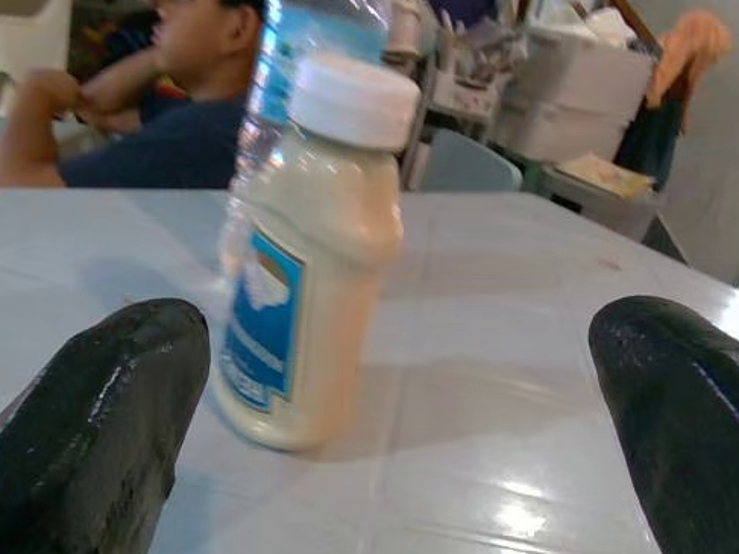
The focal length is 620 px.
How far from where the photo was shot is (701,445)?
0.07 meters

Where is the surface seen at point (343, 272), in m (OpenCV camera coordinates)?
(-0.008, -0.001, 0.188)

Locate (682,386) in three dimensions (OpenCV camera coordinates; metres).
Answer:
(0.039, 0.014, 0.077)

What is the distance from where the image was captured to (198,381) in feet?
0.32

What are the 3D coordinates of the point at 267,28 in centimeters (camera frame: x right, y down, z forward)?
(-4.9, -11.9, 29.3)

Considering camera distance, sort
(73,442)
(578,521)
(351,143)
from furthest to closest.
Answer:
(578,521) > (351,143) > (73,442)

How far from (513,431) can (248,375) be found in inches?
5.28

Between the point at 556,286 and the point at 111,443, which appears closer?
the point at 111,443

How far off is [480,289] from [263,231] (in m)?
0.26

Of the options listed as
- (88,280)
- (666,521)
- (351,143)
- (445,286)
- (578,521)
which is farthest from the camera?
(445,286)

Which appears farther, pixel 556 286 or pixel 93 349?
pixel 556 286

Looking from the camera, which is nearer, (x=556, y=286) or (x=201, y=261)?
(x=201, y=261)

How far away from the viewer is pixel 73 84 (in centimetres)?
87.3

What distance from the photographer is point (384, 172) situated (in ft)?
0.61

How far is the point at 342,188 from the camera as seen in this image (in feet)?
0.60

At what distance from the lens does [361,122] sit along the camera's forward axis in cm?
17.8

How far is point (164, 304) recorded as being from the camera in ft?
0.30

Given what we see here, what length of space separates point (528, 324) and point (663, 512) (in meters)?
0.32

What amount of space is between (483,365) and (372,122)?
0.619ft

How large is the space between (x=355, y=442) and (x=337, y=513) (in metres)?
0.04

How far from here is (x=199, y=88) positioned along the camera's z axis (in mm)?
820

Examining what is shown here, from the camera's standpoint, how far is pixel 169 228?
15.14 inches
